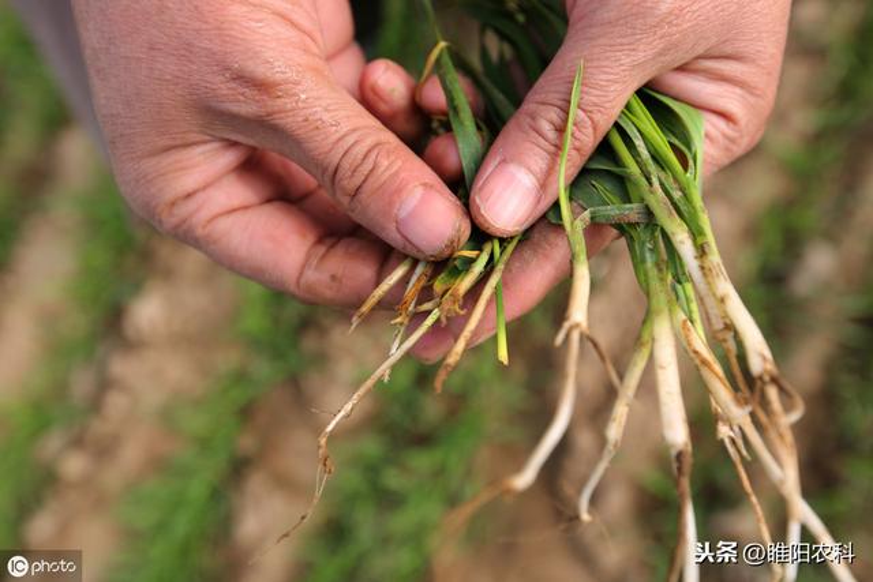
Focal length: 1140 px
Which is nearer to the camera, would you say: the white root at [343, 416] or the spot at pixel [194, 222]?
white root at [343, 416]
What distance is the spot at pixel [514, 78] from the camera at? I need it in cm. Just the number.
42.2
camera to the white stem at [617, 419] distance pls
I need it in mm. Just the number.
307
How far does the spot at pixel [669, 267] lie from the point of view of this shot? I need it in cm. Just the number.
33.4
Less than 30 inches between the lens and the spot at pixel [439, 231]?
yes
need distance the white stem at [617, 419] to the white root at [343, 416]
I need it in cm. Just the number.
7.8
